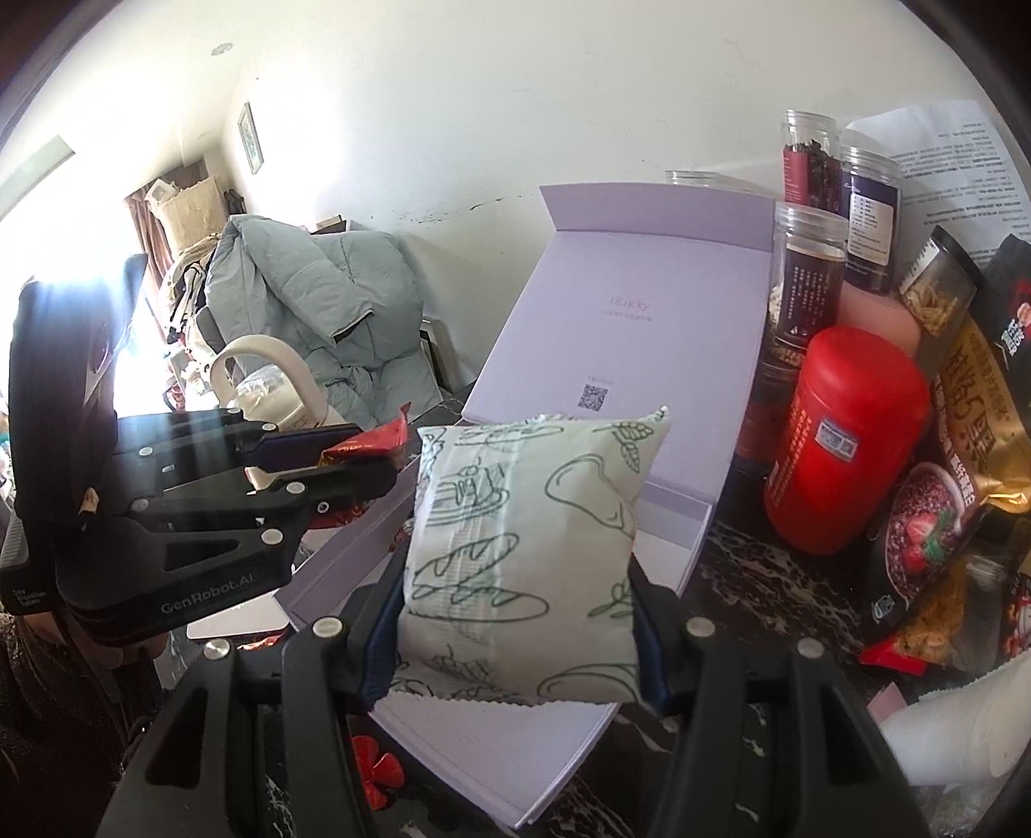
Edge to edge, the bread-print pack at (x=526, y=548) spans 52mm.
